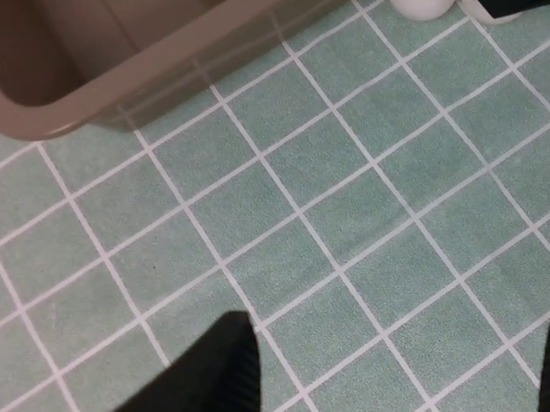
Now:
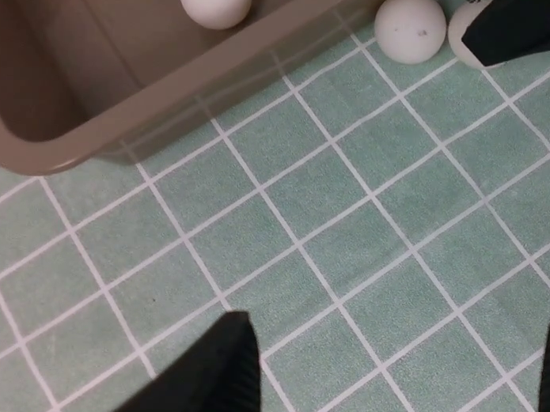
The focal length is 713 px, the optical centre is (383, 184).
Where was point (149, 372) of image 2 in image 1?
[151, 340]
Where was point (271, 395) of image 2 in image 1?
[273, 363]
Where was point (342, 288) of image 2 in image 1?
[343, 256]
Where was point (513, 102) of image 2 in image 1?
[518, 68]
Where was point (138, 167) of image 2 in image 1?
[137, 134]
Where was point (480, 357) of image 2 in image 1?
[482, 324]
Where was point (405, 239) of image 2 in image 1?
[407, 206]
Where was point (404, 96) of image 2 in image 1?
[406, 62]
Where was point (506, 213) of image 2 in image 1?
[509, 180]
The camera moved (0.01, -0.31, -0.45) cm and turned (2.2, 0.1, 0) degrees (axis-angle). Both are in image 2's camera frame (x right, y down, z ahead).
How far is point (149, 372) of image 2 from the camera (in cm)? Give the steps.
Match in image 1: (151, 340)
Lens distortion: small
Corrected for the turn = (151, 340) rotated by (-2.2, -0.1, 0) degrees = (147, 369)
Parallax in y = 369 − 372 = -3 px, too small to triangulate
Depth by eye ≈ 36.5 cm
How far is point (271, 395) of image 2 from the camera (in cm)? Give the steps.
Match in image 1: (273, 363)
Lens distortion: small
Corrected for the turn = (273, 363) rotated by (-2.2, -0.1, 0) degrees = (271, 392)
Parallax in y = 392 − 395 = -3 px, too small to triangulate
Depth by eye ≈ 35.8 cm
